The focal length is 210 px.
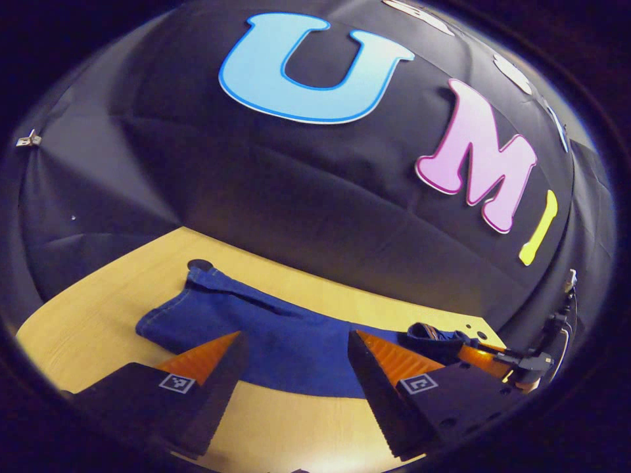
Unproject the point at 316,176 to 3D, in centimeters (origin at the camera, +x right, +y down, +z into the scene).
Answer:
(0.3, -11.6, 34.4)

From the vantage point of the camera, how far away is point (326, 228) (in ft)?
1.352

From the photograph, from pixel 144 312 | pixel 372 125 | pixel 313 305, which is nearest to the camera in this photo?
pixel 144 312

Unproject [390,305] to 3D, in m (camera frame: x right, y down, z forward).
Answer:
(0.194, 0.200, 0.490)

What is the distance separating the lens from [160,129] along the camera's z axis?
0.873 ft

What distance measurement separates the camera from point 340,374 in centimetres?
24.5

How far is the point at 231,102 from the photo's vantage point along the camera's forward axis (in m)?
0.258

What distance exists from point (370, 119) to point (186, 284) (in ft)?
1.432

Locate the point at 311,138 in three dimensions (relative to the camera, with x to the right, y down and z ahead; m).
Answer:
(-0.004, -0.178, 0.303)

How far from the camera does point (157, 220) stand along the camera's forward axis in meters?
0.419

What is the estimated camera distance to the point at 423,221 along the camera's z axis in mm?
389

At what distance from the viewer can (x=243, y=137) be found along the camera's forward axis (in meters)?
0.303

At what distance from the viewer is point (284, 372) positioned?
22.0 cm

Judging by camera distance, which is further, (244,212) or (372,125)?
(244,212)

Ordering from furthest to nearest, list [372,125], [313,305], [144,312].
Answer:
[313,305], [372,125], [144,312]

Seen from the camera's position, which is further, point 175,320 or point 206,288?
point 206,288

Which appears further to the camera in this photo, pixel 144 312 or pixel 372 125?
pixel 372 125

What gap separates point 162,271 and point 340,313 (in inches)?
14.08

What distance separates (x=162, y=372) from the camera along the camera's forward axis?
0.188ft

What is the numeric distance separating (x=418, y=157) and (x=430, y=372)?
36.9 cm

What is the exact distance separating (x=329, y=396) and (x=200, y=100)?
549 millimetres

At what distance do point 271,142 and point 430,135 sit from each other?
28.4 centimetres

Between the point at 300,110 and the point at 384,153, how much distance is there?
16.0cm
